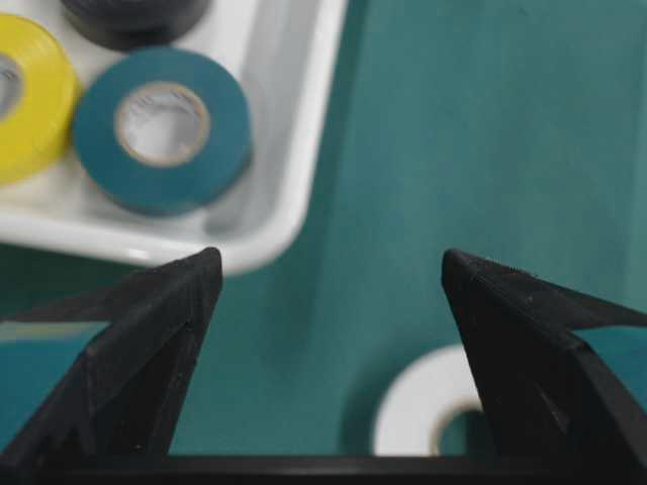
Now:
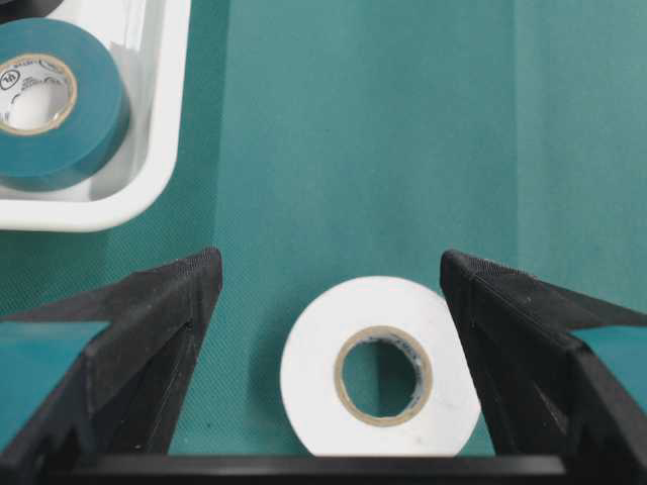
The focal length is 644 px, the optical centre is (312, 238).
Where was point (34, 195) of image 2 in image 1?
[149, 221]
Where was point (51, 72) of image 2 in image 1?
[181, 101]
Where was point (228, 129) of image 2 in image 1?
[344, 177]
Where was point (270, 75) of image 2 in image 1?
[390, 126]
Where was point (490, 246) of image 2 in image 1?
hidden
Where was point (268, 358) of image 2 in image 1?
[362, 415]
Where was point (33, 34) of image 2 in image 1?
[168, 62]
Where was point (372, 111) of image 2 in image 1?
[489, 176]
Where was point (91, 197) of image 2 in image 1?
[206, 231]
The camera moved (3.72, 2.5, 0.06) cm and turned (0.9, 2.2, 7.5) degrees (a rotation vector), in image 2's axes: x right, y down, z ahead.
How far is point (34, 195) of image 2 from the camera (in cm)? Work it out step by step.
In image 1: (149, 221)
Lens distortion: small
With the camera's turn undone = (149, 221) rotated by (-0.9, -2.2, -7.5) degrees = (122, 254)
Parallax in x = 122 - 34 = 88 px
Pixels from centre = 122 - 312 = -190 px
Depth = (focal length × move right - pixels from centre × move ahead) / parallax = (644 × 3.72 - (-190) × 0.06) / 88 = (2395.68 - (-11.4)) / 88 = 2407.08 / 88 = 27.4 cm
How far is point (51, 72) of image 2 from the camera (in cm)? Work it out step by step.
In image 1: (181, 101)
Lens distortion: small
With the camera's turn undone = (181, 101) rotated by (-0.9, -2.2, -7.5) degrees = (139, 130)
Parallax in x = 139 - 51 = 88 px
Pixels from centre = 139 - 312 = -173 px
Depth = (focal length × move right - pixels from centre × move ahead) / parallax = (644 × 3.72 - (-173) × 0.06) / 88 = (2395.68 - (-10.38)) / 88 = 2406.06 / 88 = 27.3 cm
